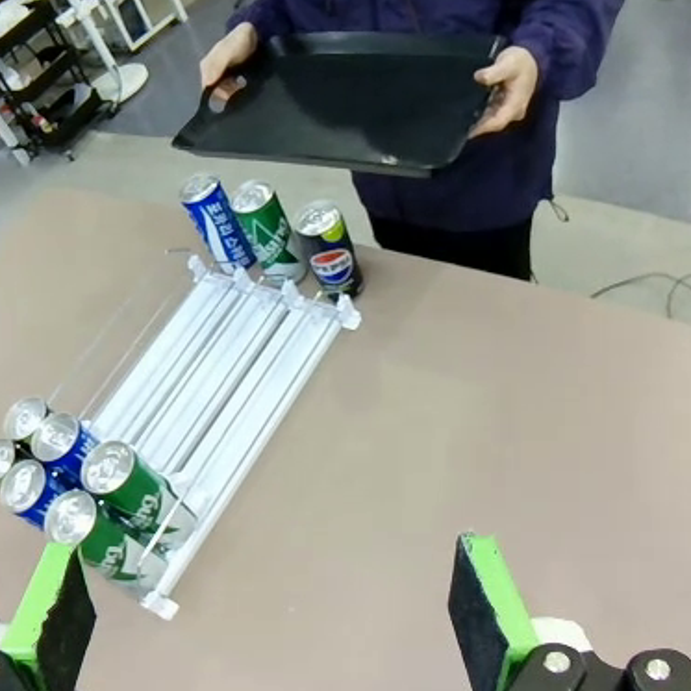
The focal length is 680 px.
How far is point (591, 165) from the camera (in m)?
1.949
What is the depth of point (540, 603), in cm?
50.4
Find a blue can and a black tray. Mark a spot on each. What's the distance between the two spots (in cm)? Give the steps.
Blue can: pixel (202, 195), depth ≈ 76.0 cm
Black tray: pixel (376, 102), depth ≈ 66.4 cm
Offset in the image plane ≈ 20.5 cm
Depth offset = 76.0 - 66.4 = 9.6 cm
Straight-line distance = sqrt(offset in the image plane^2 + depth offset^2) = sqrt(20.5^2 + 9.6^2) = 22.6 cm
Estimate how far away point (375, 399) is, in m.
0.674
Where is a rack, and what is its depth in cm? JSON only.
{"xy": [212, 375], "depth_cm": 75.7}
